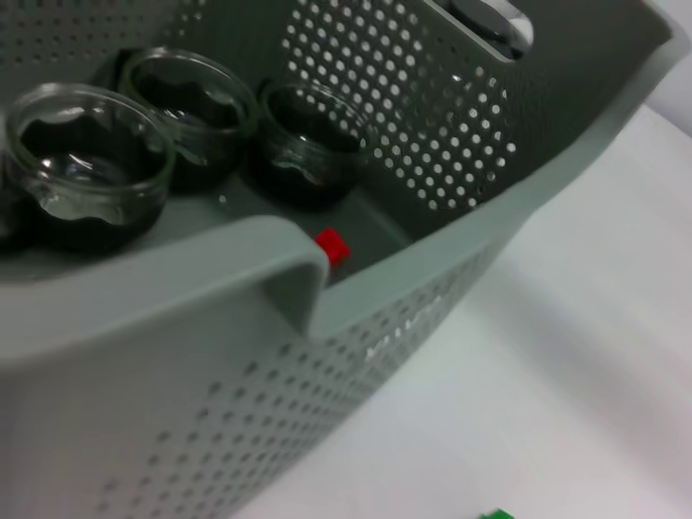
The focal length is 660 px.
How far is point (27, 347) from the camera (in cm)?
6.7
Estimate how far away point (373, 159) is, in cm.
42.9
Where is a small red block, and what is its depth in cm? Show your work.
Pixel: (334, 244)
Endpoints: (323, 229), (342, 262)
Size in pixels = sqrt((342 - 323)^2 + (262 - 229)^2) = 38 px
True size: about 2.2 cm
Distance from the camera = focal length * true size / size in pixels = 660 * 2.2 / 38 = 38.2 cm
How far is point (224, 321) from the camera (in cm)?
11.1
